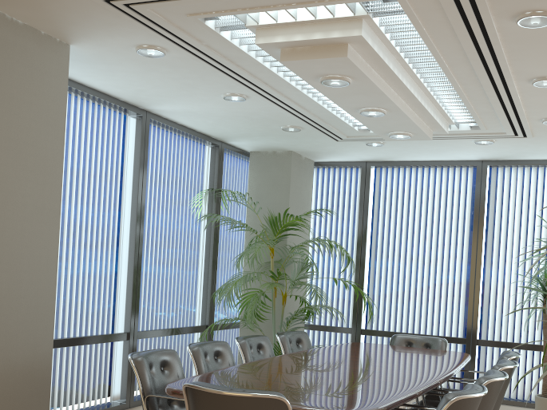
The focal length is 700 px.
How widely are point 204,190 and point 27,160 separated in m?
3.83

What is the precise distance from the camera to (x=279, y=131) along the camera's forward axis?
792 cm

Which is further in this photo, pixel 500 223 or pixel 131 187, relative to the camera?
pixel 500 223

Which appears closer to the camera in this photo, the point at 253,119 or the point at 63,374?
the point at 63,374

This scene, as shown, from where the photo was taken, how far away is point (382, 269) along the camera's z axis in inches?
373

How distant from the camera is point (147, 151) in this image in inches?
288

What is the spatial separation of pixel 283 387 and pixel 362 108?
2516 mm

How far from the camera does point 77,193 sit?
258 inches

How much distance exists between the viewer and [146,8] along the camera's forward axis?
14.5 feet

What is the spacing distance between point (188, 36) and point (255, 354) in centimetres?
304

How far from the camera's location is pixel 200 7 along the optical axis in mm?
4378

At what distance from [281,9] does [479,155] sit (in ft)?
16.6

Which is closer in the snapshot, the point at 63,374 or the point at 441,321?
the point at 63,374

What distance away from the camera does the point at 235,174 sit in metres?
9.45

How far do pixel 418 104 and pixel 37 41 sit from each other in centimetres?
298

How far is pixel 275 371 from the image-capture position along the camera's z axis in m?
5.08

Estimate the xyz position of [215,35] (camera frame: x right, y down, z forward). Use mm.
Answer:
(-387, -1121, 4837)

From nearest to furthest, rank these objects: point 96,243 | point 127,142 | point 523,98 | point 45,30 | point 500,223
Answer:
point 45,30 < point 523,98 < point 96,243 < point 127,142 < point 500,223

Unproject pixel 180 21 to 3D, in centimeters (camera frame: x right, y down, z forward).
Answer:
(-59, -116, 463)

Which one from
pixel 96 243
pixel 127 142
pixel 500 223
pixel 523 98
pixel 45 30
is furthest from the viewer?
pixel 500 223

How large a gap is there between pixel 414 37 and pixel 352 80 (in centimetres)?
55

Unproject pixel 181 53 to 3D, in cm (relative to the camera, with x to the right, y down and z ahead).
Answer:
(-67, -110, 532)

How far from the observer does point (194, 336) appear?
839 cm
